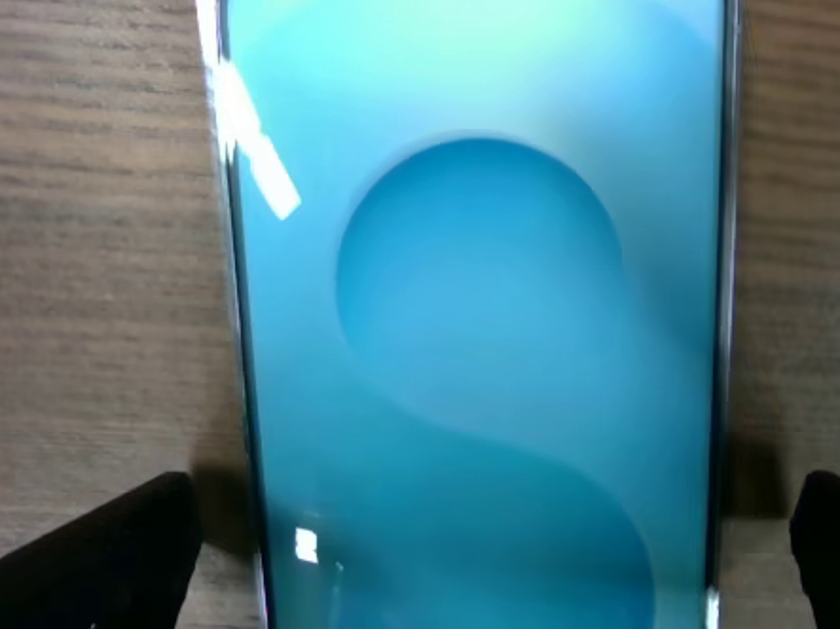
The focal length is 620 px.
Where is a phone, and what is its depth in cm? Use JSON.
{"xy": [473, 99], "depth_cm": 8.7}
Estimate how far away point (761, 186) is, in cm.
9.4
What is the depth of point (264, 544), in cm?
9.9
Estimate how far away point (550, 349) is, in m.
0.093
